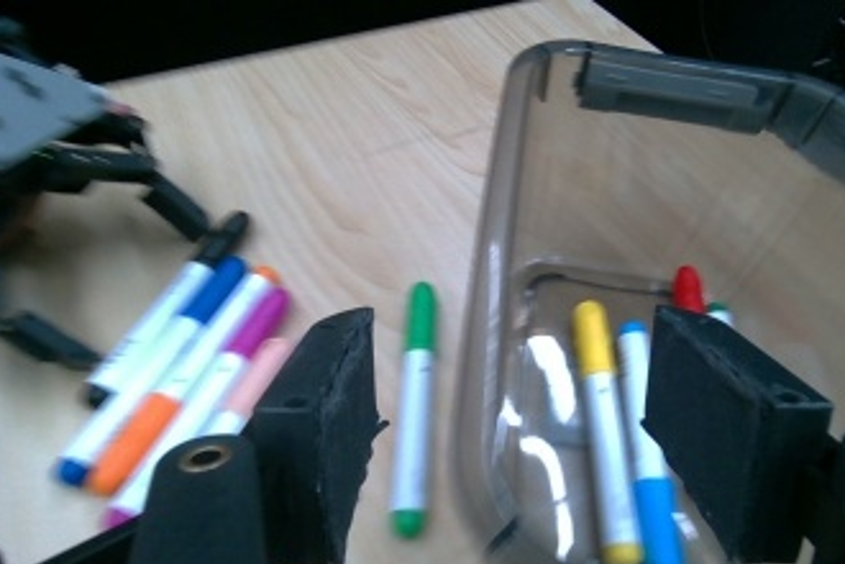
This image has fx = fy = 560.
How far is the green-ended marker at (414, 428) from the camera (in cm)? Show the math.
Physical span: about 13.0 cm
Edges: (405, 537), (427, 284)
Apparent span = sqrt((427 - 405)^2 + (537 - 284)^2) = 254 px
Distance = focal length * physical span / apparent span = 560 * 13.0 / 254 = 28.7 cm
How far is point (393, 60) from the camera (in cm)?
46.8
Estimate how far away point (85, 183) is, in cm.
29.2
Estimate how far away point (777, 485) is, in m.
0.07
